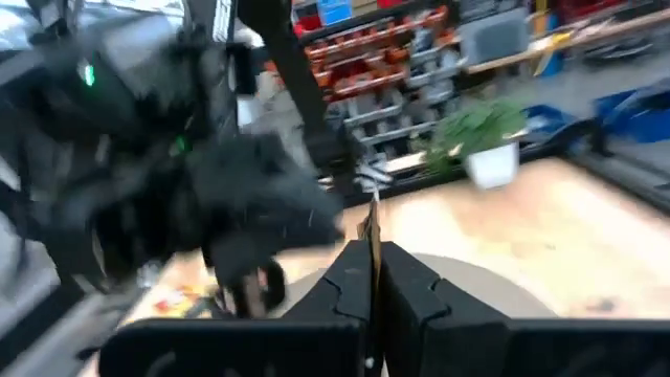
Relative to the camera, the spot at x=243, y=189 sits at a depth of 173 mm.
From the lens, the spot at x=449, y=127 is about 520 mm away.
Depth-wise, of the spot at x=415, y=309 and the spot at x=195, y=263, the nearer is the spot at x=415, y=309.
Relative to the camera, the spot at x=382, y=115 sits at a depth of 2163 mm.
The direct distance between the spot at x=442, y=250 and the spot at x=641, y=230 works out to 213 mm.
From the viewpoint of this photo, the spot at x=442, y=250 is 437 mm away.
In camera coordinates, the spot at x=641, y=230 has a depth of 367 mm.
